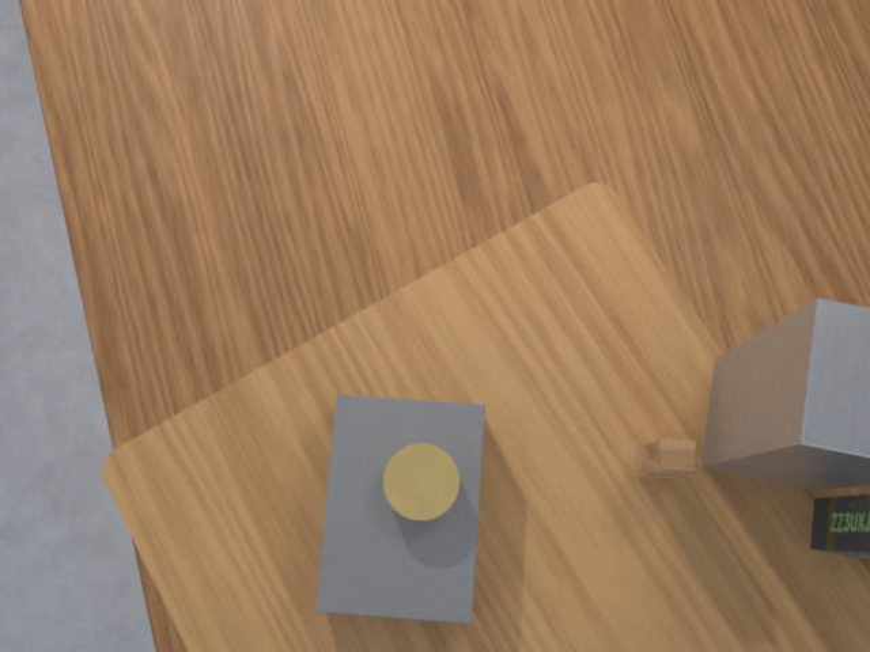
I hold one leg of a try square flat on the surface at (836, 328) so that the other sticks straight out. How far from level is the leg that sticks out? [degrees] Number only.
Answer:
90
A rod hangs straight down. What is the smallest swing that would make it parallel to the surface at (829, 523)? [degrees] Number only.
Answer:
0
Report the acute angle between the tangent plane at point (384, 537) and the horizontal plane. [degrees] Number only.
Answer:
0
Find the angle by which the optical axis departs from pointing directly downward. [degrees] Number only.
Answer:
13
